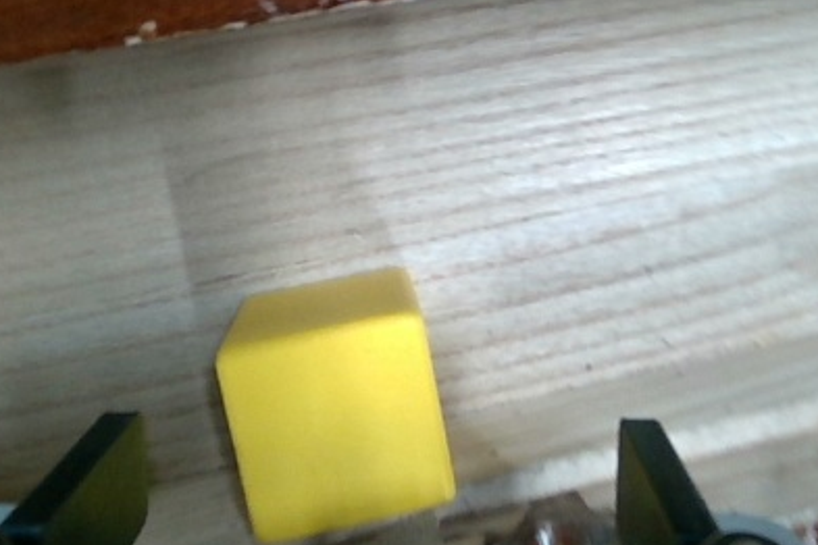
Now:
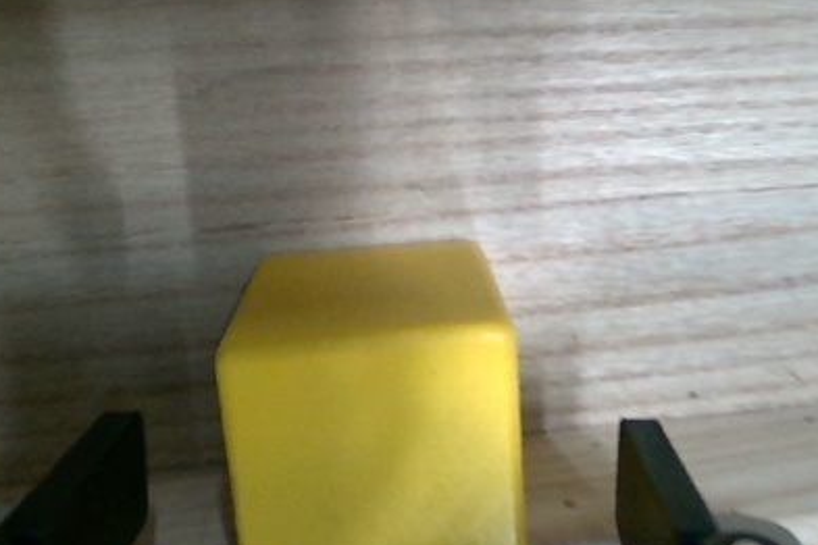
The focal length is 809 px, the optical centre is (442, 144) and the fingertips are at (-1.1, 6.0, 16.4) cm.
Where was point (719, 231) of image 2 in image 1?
[587, 238]
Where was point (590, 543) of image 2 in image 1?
[506, 477]
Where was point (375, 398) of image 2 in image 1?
[331, 372]
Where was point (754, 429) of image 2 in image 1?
[637, 386]
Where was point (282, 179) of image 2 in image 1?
[252, 238]
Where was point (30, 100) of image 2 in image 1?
[60, 202]
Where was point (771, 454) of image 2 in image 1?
[647, 401]
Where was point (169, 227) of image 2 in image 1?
[172, 285]
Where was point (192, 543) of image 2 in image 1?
[212, 518]
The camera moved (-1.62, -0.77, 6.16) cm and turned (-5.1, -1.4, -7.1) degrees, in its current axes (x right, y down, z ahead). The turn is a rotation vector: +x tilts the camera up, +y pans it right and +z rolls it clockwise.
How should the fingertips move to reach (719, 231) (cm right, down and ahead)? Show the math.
In image 1: (587, 238)
Lens distortion: small
Without the rotation = (587, 238) rotated by (5.1, 1.4, 7.1) degrees = (598, 184)
Shift in x = 598 - 719 = -121 px
Pixels from centre = 598 - 442 = 156 px
Depth = (focal length * move right - pixels from centre * move ahead) / shift = (809 * (-1.62) - 156 * 6.16) / (-121) = (-1310.58 - 960.96) / (-121) = -2271.54 / (-121) = 18.8 cm
Right of the camera = (x - centre x) * depth / focal length = (719 - 442) * 18.8 / 809 = 6.4 cm
Down from the camera = (y - centre y) * depth / focal length = (231 - 144) * 18.8 / 809 = 2.0 cm
Offset = (right, down, depth) - fingertips = (6.4, 2.0, 18.8) - (-1.1, 6.0, 16.4) = (7.5, -4.0, 2.4) cm
Between the fingers? no
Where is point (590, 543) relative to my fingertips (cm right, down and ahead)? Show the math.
In image 1: (506, 477)
Lens distortion: small
Without the rotation = (506, 477) rotated by (5.1, 1.4, 7.1) degrees = (487, 402)
Shift in y = 402 - 543 = -141 px
Pixels from centre = 402 - 144 = 258 px
Depth = (focal length * move down - pixels from centre * move ahead) / shift = (809 * (-0.77) - 258 * 6.16) / (-141) = (-622.93 - 1589.28) / (-141) = -2212.21 / (-141) = 15.7 cm
Right of the camera = (x - centre x) * depth / focal length = (590 - 442) * 15.7 / 809 = 2.9 cm
Down from the camera = (y - centre y) * depth / focal length = (543 - 144) * 15.7 / 809 = 7.7 cm
Offset = (right, down, depth) - fingertips = (2.9, 7.7, 15.7) - (-1.1, 6.0, 16.4) = (4.0, 1.7, -0.7) cm
Between the fingers? no
